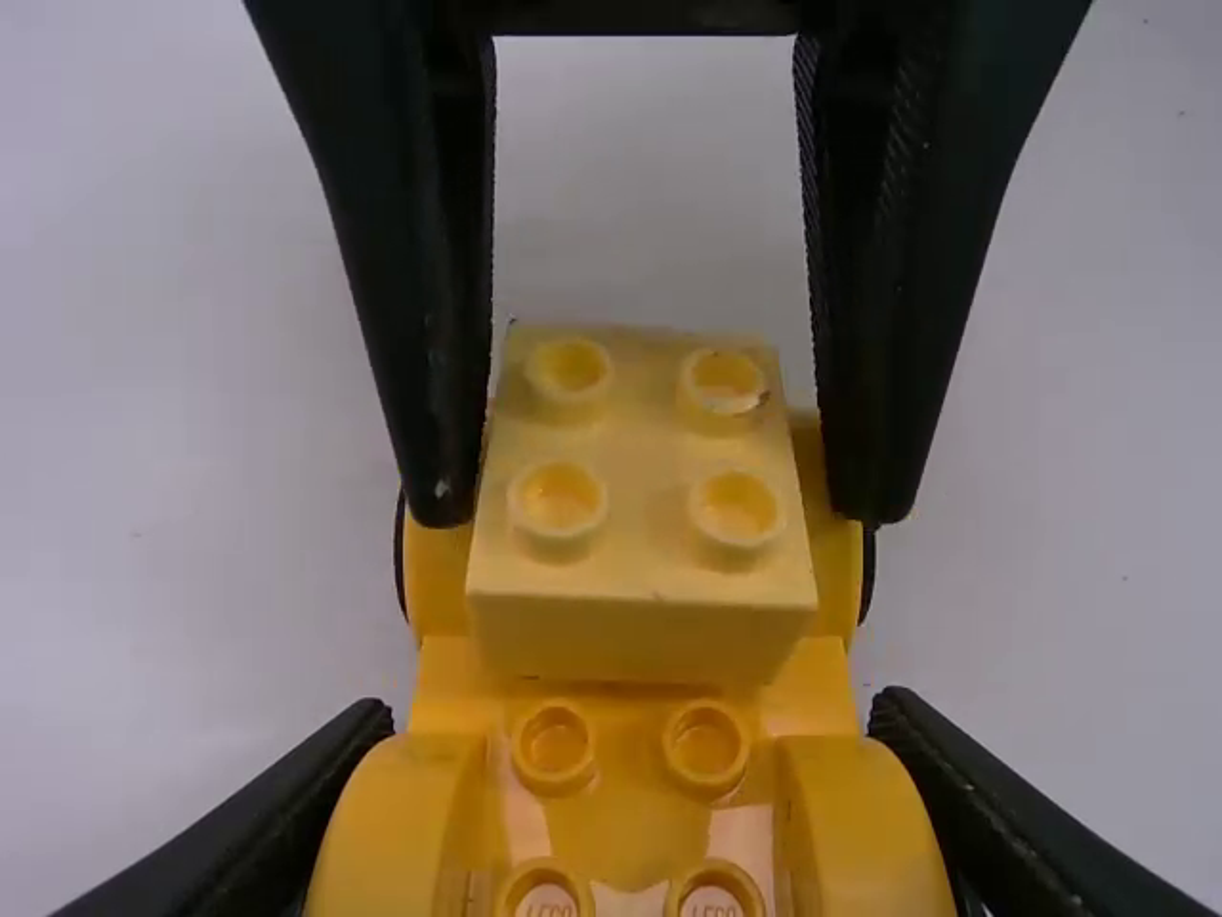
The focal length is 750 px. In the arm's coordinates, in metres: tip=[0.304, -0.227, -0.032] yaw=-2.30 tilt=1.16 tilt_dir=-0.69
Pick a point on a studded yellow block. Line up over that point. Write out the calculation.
Studded yellow block: at (642, 549)
Where the gripper would land: (631, 736)
Error right in the picture ≈ 0.003 m
Error up in the picture ≈ 0.005 m
Picture right, in the arm's axes = (cos(yaw), sin(yaw)) = (cos(-2.30), sin(-2.30)) = (-0.666, -0.746)
Picture up, in the arm's axes = (-sin(yaw), cos(yaw)) = (0.746, -0.666)
Move = error right × picture right + error up × picture up = 0.003 × (-0.666, -0.746) + 0.005 × (0.746, -0.666) = (0.002, -0.006) m
Target = tip + move = (0.304, -0.227) + (0.002, -0.006) = (0.306, -0.233) m
Distance to move = √(0.002² + (-0.006)²) = 0.006 m
Lined up before moving (within 0.02 m)? 0.006 < 0.02, so yes
